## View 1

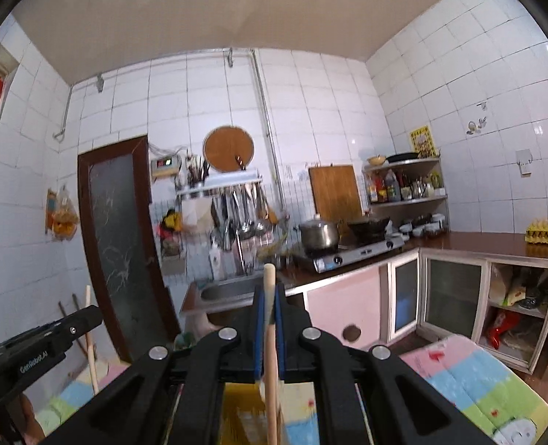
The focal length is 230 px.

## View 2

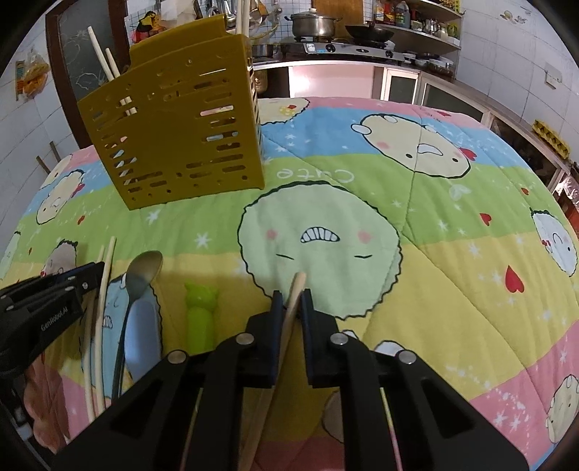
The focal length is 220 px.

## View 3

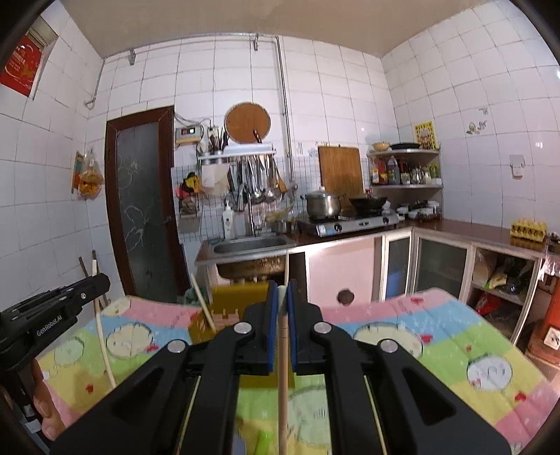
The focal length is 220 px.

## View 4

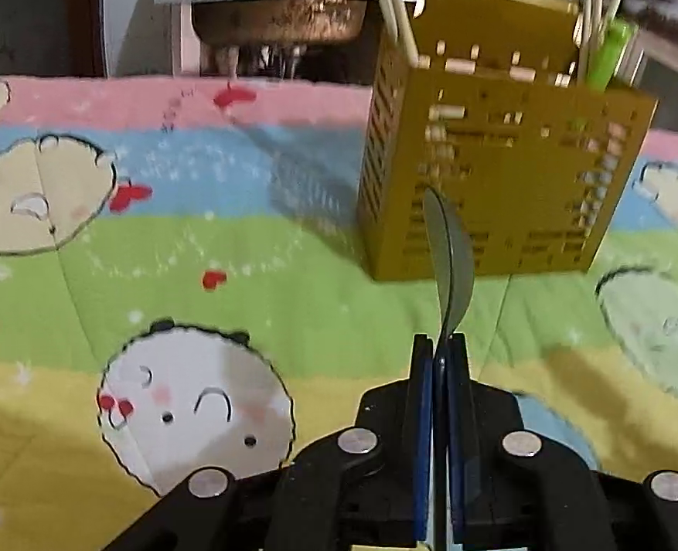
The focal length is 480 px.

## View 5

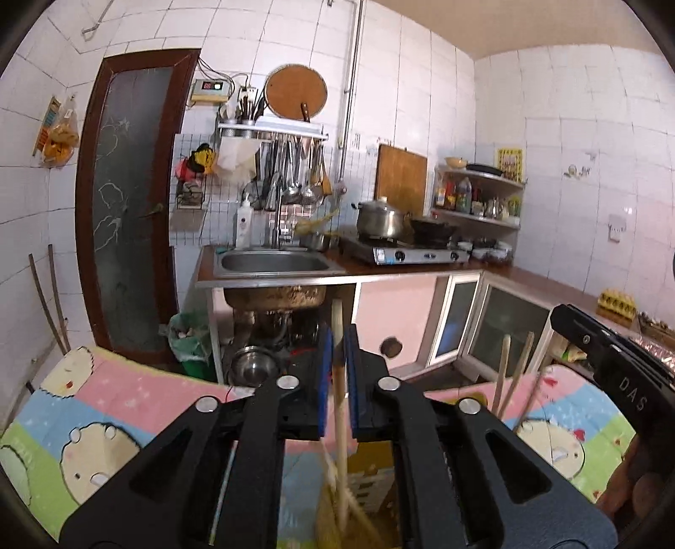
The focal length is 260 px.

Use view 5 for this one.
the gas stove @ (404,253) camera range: 1.20 meters
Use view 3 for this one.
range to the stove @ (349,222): 1.36 meters
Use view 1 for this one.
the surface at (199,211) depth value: 1.37 meters
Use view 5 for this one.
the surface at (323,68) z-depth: 1.24 meters
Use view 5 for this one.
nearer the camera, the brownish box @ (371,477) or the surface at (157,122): The brownish box @ (371,477)
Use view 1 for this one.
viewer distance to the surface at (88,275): 1.26 meters
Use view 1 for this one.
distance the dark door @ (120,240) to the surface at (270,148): 1.32 meters
